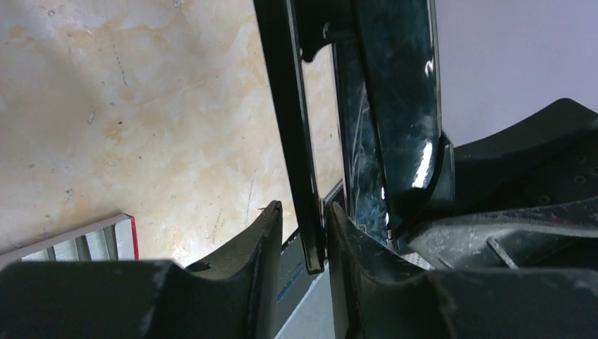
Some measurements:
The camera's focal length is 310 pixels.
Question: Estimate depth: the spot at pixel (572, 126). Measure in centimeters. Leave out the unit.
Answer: 15.3

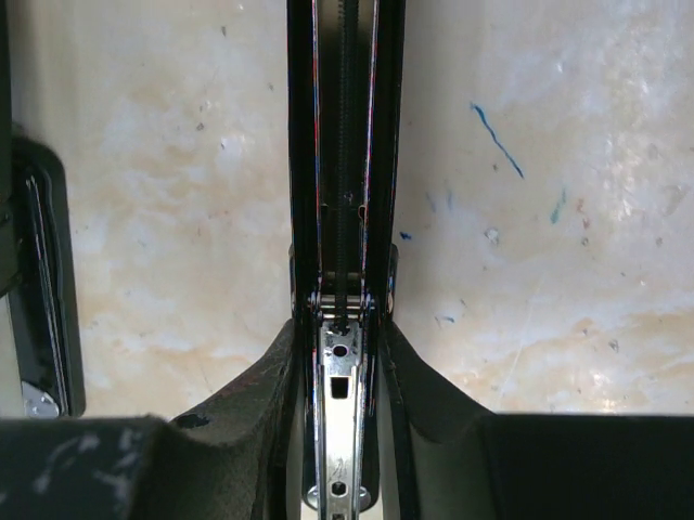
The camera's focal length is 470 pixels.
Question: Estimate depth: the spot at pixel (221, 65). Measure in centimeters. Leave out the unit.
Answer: 12.9

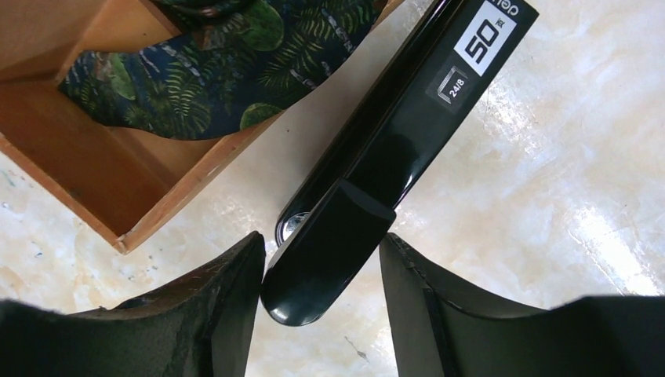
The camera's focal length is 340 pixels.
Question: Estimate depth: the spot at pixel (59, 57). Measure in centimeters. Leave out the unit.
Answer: 15.5

